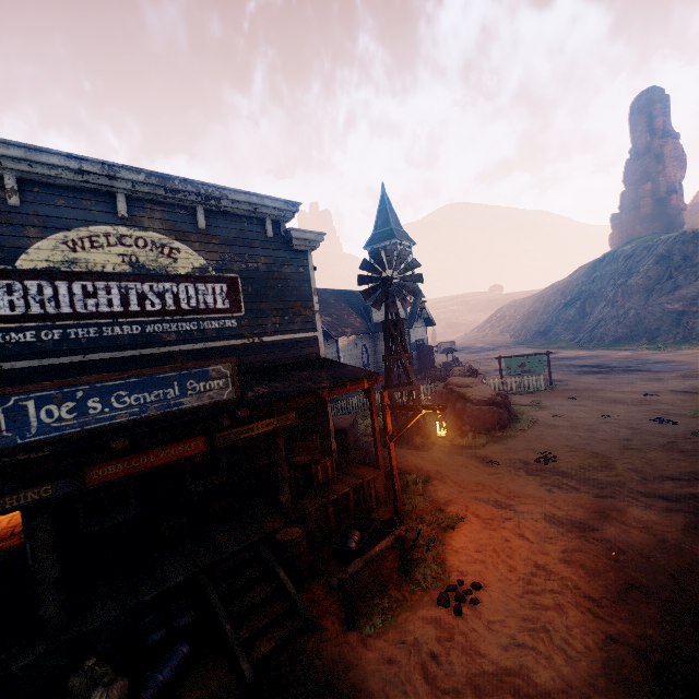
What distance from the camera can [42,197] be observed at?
21.7 ft

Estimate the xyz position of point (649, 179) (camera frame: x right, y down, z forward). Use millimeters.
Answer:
(54900, -31100, 64000)

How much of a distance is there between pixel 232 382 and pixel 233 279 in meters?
3.46

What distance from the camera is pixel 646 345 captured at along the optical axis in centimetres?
3638

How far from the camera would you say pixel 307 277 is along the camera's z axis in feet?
35.5

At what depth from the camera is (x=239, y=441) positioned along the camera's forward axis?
6.98m

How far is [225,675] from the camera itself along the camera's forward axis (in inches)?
207

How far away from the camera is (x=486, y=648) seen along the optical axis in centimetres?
519

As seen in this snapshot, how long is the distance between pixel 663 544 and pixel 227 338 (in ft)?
34.2

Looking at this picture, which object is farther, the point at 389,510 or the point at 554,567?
the point at 389,510

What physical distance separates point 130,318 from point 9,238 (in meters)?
2.29

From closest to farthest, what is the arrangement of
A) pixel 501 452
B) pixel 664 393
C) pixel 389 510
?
pixel 389 510, pixel 501 452, pixel 664 393

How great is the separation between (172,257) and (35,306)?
8.96 feet

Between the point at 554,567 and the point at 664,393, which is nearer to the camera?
the point at 554,567

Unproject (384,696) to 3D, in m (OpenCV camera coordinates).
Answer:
(0.48, 4.65, 4.69)

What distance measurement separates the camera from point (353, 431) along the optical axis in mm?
13047

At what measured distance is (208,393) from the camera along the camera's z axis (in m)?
6.57

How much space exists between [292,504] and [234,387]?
3407mm

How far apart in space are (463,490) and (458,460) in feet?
7.56

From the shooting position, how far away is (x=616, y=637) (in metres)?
5.12

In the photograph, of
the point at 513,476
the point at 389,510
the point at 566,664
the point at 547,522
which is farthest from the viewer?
the point at 513,476

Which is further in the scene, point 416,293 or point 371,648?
point 416,293

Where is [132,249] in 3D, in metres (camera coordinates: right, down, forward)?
(-4.72, -2.18, 7.61)
